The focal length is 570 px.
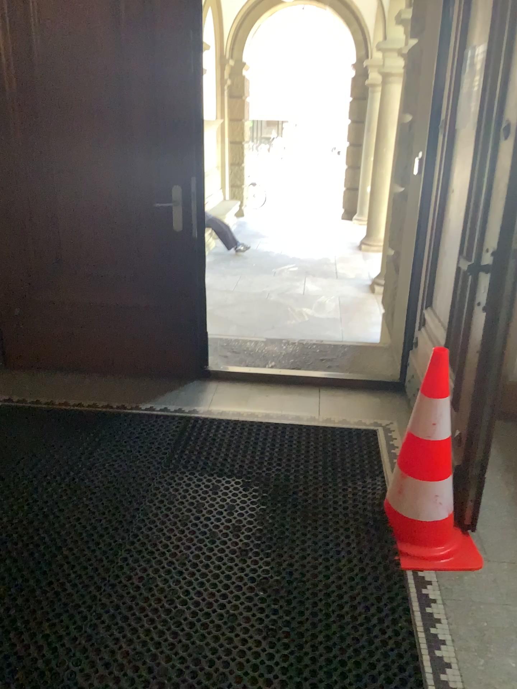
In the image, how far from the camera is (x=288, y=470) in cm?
257

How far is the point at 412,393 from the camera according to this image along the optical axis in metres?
3.28

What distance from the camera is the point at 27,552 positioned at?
205cm

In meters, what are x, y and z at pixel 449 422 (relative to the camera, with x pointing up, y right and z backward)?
(-0.31, 0.69, -2.05)

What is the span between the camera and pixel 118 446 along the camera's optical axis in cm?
274

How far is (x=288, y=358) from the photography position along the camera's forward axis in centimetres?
367

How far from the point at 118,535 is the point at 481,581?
1300mm

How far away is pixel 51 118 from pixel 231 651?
2.69 meters

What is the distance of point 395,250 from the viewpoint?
454 centimetres

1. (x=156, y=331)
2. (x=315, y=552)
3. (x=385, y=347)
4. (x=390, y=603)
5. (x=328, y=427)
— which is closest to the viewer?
(x=390, y=603)

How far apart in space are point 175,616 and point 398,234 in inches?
137

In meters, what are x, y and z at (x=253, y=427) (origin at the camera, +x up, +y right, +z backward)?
(-0.46, -0.02, -2.90)

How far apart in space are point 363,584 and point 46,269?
2457 millimetres

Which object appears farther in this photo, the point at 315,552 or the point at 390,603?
the point at 315,552

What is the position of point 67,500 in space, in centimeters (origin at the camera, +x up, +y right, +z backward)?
(-67, -77, -233)

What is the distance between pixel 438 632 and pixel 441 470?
0.51 meters

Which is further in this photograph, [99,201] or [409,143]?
[409,143]

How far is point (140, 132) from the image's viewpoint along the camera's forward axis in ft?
9.90

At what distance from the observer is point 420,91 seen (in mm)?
3570

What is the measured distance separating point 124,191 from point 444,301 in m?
1.79

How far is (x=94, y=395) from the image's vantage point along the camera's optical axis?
3.23 meters

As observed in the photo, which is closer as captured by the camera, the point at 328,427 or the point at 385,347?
the point at 328,427

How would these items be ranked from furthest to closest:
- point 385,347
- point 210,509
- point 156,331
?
1. point 385,347
2. point 156,331
3. point 210,509
